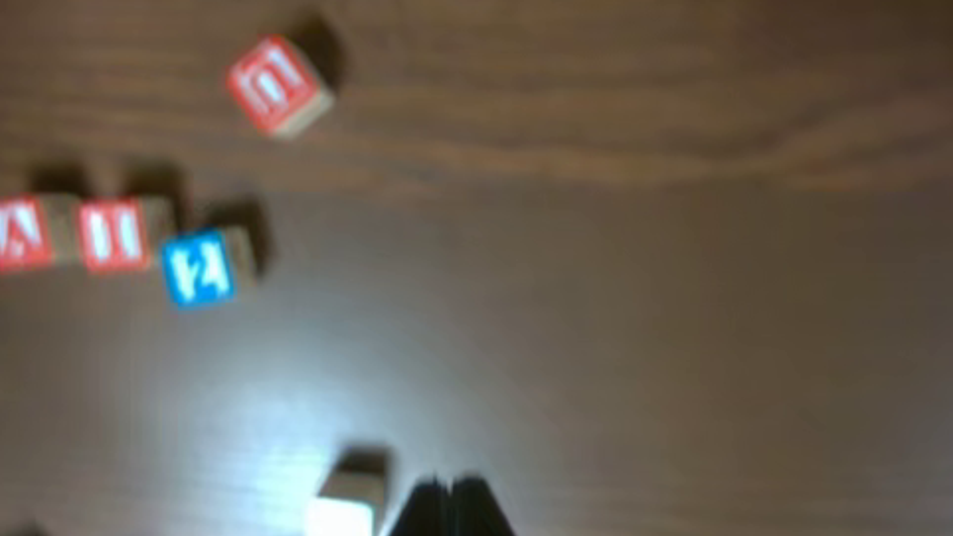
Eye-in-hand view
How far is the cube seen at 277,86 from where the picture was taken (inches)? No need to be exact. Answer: 11 inches.
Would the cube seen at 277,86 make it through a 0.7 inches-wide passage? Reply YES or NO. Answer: NO.
